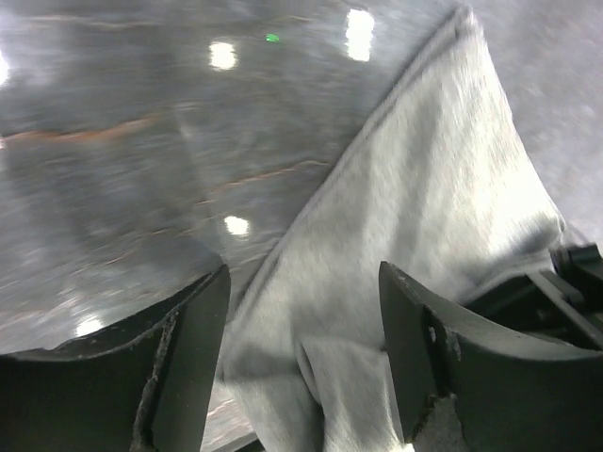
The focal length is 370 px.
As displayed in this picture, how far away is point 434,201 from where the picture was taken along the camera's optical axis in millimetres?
191

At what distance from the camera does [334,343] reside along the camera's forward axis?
0.628 feet

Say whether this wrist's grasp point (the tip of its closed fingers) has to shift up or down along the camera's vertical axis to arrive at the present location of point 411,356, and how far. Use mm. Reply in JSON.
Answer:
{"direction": "down", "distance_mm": 18}

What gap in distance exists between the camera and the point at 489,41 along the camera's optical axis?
164 mm

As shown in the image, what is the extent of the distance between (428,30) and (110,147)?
0.414ft

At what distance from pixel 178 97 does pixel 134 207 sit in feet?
0.129

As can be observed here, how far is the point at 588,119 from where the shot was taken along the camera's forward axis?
235 mm

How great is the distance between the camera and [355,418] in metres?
0.185

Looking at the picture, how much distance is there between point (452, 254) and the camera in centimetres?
21.3

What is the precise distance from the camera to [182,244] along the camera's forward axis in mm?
138

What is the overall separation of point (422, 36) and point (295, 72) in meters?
0.058

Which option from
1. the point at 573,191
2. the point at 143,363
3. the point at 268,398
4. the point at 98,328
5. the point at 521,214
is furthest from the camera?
the point at 573,191

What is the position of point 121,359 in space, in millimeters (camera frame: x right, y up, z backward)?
(-33, -24, -66)

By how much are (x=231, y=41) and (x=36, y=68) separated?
0.175 ft

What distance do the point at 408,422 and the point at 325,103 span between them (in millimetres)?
112

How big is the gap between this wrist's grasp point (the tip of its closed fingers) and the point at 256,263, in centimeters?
2.2

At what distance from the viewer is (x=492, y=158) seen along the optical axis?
0.198 meters

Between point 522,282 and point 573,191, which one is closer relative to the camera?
point 522,282

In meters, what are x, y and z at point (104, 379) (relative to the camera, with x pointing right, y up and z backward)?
(-0.033, -0.025, -0.060)

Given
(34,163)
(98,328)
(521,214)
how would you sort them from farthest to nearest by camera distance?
(521,214) > (98,328) > (34,163)

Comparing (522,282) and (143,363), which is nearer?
(143,363)

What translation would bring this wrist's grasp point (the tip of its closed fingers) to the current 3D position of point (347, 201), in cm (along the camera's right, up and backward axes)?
(2.0, 3.1, -1.8)

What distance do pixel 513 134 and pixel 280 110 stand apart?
140 mm

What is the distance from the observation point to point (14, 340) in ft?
0.408

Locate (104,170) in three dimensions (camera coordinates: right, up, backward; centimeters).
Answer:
(-6.3, 1.8, -11.4)

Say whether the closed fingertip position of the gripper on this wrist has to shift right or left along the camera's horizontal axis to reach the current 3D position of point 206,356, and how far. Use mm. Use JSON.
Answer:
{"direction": "left", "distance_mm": 31}

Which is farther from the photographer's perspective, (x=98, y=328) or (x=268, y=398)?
(x=268, y=398)
